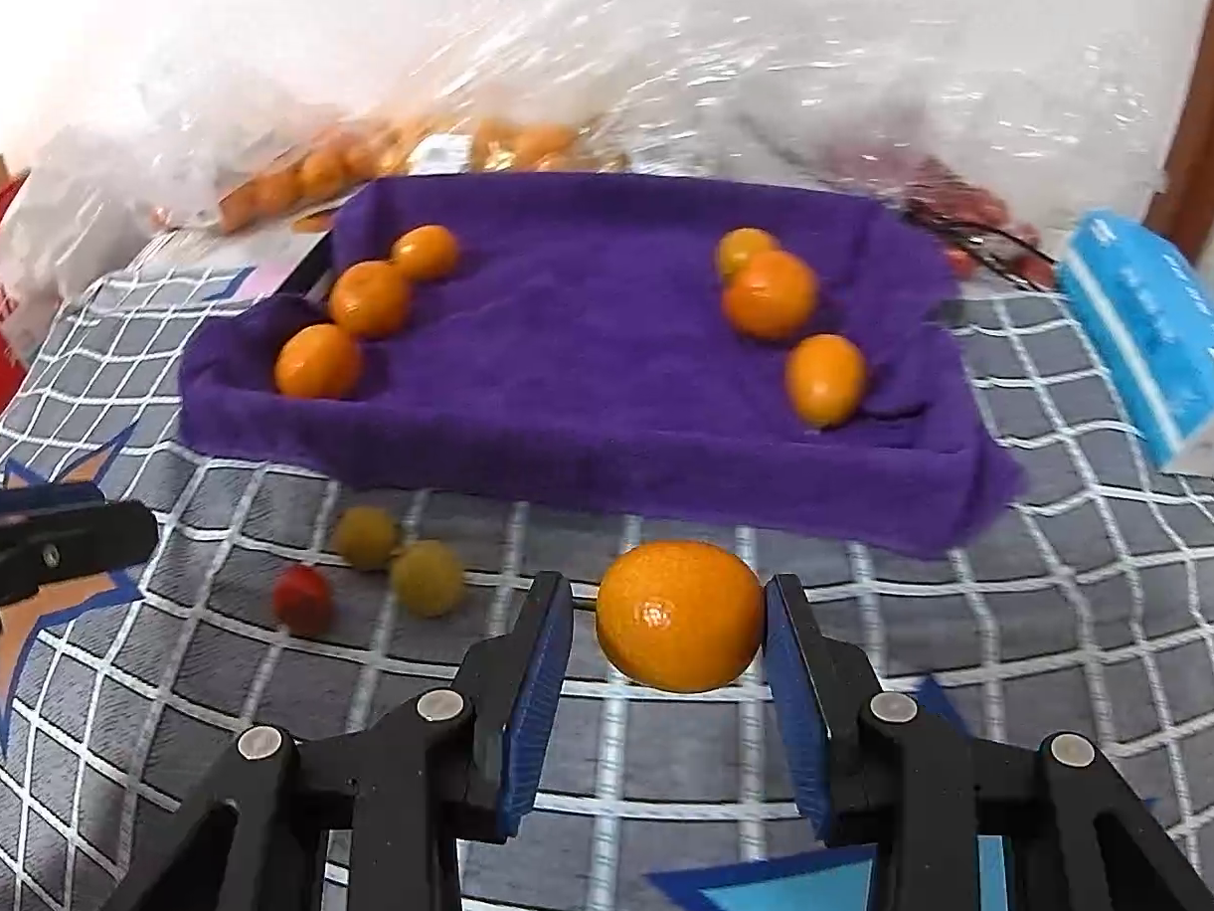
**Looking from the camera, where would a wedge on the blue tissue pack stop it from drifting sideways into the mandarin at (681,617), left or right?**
left

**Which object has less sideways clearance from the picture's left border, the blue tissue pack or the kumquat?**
the kumquat

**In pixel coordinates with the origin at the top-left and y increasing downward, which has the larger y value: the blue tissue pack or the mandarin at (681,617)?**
the mandarin

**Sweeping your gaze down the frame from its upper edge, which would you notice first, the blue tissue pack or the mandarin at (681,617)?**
the blue tissue pack

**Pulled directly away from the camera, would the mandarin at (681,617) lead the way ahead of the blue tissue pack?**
no

